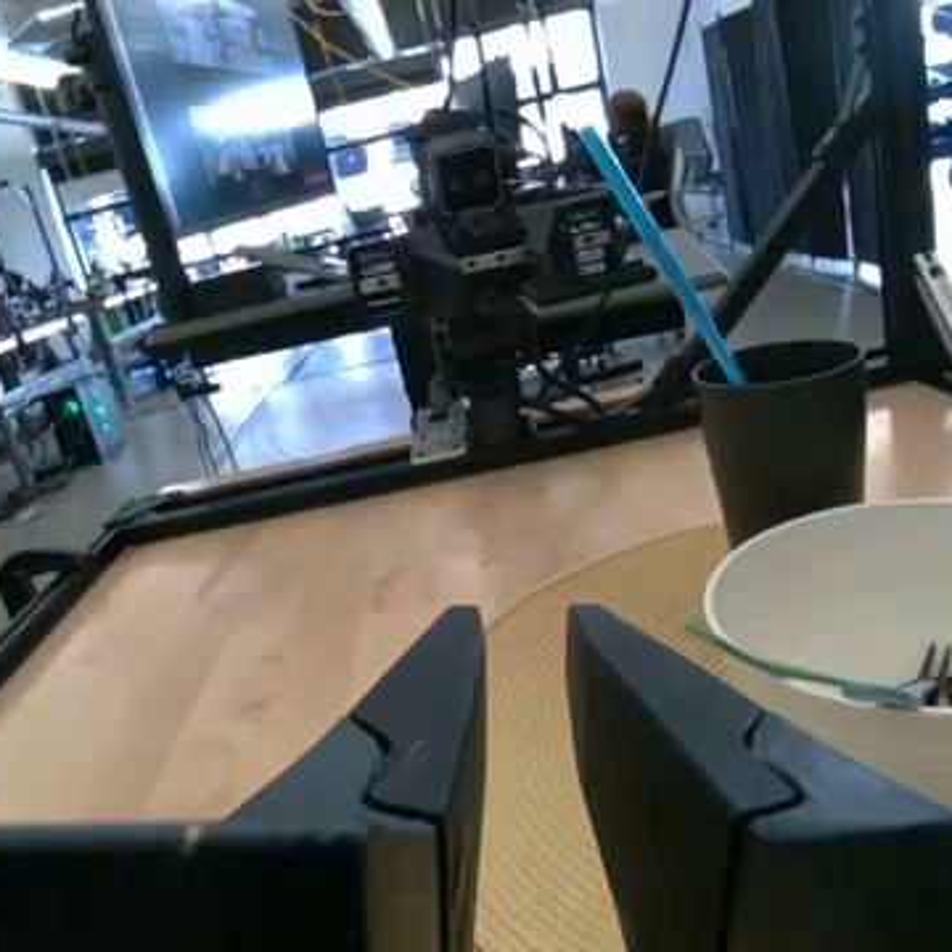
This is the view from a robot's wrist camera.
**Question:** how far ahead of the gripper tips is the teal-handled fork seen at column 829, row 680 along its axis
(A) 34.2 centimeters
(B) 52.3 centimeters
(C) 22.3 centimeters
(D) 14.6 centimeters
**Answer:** D

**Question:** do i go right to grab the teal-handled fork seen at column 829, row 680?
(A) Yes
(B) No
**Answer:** A

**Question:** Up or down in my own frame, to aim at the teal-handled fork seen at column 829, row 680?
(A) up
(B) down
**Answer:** B

